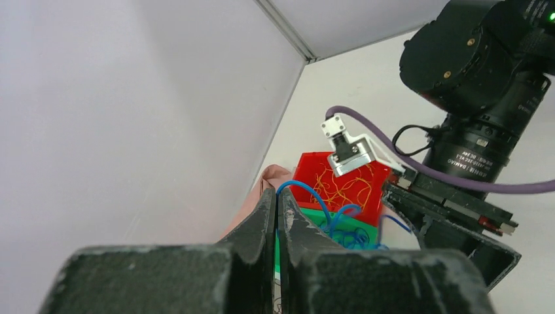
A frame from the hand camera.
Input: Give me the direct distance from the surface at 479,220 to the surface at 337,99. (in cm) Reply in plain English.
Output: As the crow flies, the surface at 479,220 to the surface at 337,99 is 57.0 cm.
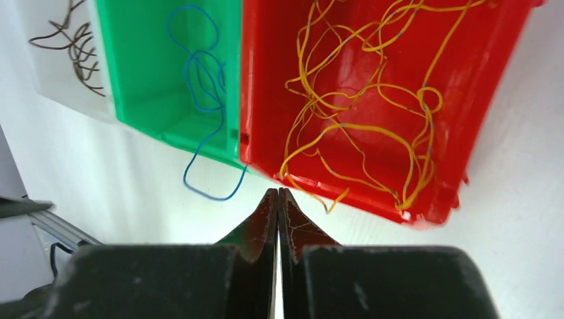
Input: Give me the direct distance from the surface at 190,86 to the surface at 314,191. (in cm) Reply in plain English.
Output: As the crow flies, the surface at 190,86 to the surface at 314,191 is 16.3 cm.
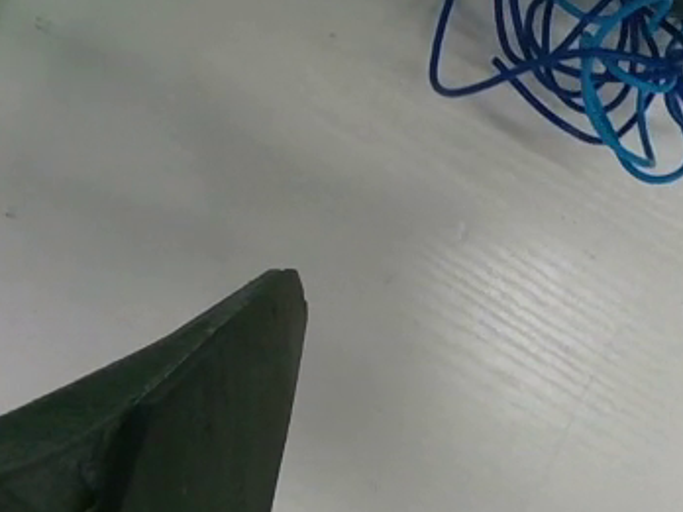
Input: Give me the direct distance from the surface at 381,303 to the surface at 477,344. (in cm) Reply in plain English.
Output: As the crow flies, the surface at 381,303 to the surface at 477,344 is 2.7 cm.
